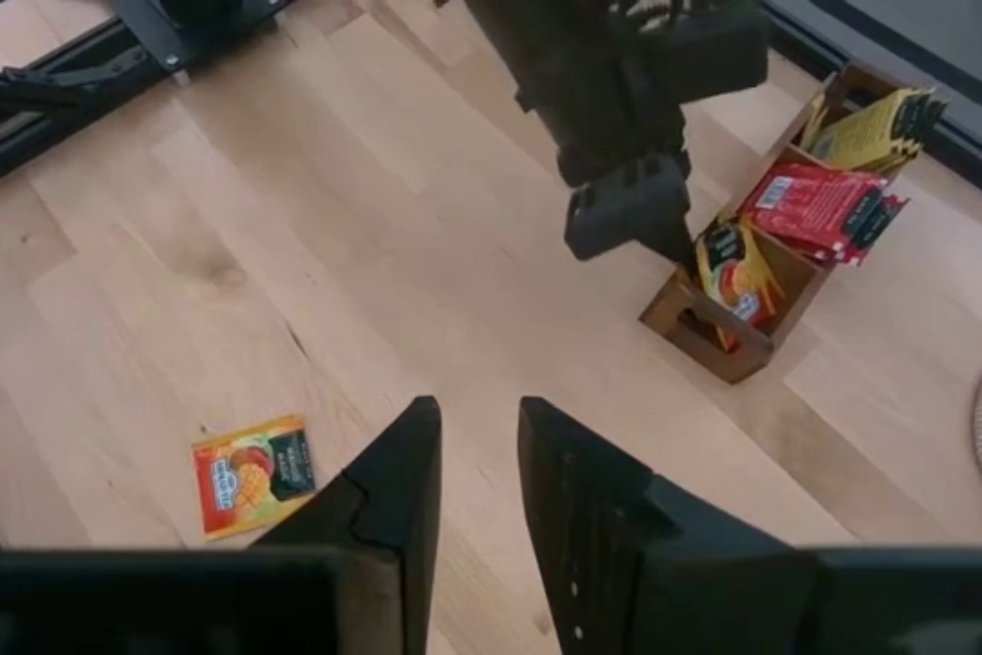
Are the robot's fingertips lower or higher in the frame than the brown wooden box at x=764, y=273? The robot's fingertips are lower in the frame.
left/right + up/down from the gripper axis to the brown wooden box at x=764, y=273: The gripper should go 21.6 centimeters right and 5.5 centimeters down.
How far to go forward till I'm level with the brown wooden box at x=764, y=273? Looks like 29.7 centimeters.
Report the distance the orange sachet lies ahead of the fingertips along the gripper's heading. About 23.6 centimeters along the axis.
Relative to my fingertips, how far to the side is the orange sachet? 13.4 centimeters left, approximately.
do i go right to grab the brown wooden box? yes
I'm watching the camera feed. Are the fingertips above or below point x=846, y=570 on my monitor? In the 2D image, the fingertips are above point x=846, y=570.
